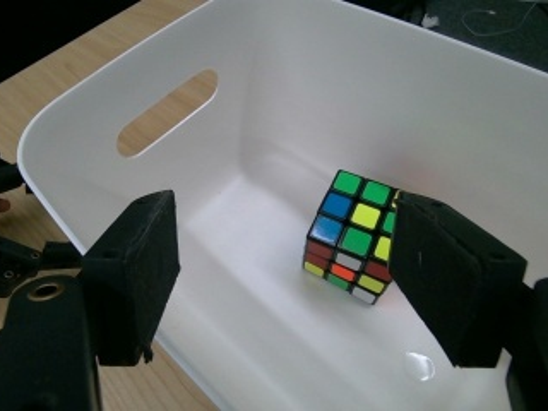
depth of pixel (398,384) = 232 mm.
camera range to pixel (437,189) = 244 mm.
farther one between the puzzle cube at pixel (351,237) and pixel (57,115) = The puzzle cube at pixel (351,237).
